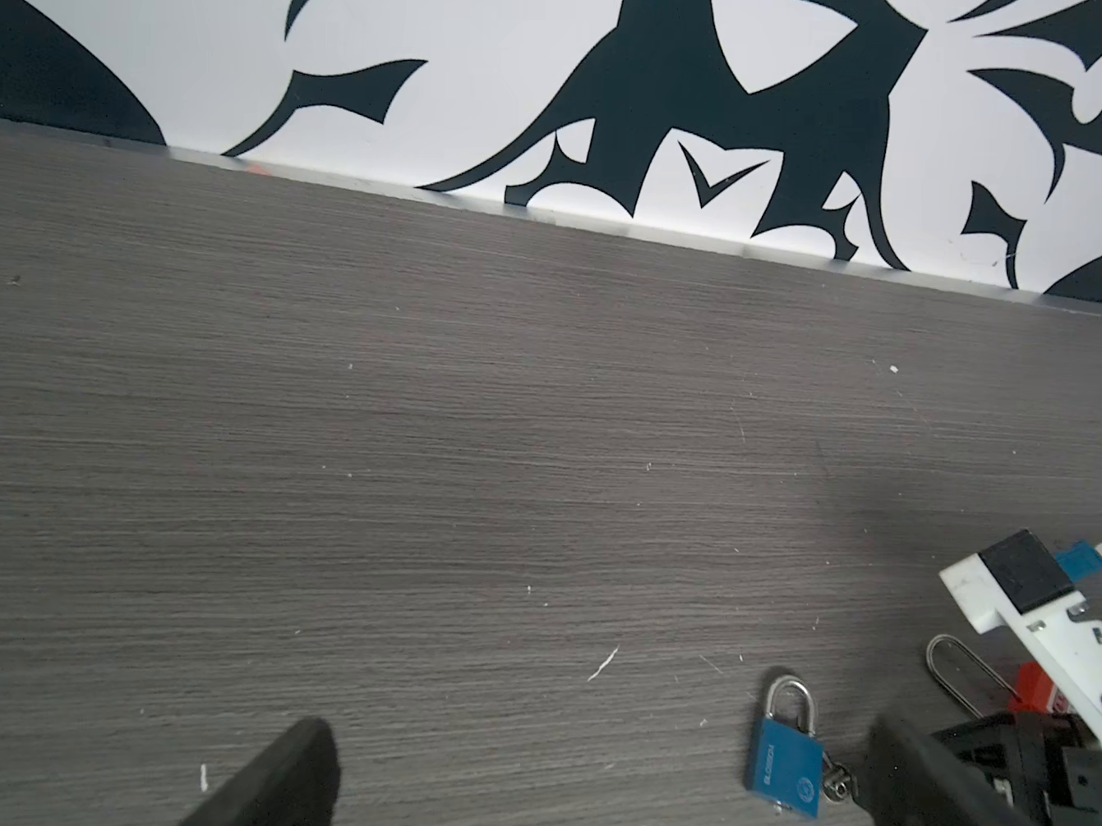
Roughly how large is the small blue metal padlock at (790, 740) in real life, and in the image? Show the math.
Actual size ≈ 6.6 cm
Edges: (780, 805), (801, 680)
Apparent size = √((801 − 780)² + (805 − 680)²) = 127 px
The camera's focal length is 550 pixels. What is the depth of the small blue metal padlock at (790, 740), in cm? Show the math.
Depth = focal length × actual size / apparent size = 550 × 6.6 / 127 = 28.6 cm
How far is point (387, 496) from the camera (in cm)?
32.2
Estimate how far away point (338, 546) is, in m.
0.302
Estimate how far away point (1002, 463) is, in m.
0.465
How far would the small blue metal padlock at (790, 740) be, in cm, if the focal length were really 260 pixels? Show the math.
Depth = focal length × actual size / apparent size = 260 × 6.6 / 127 = 13.5 cm
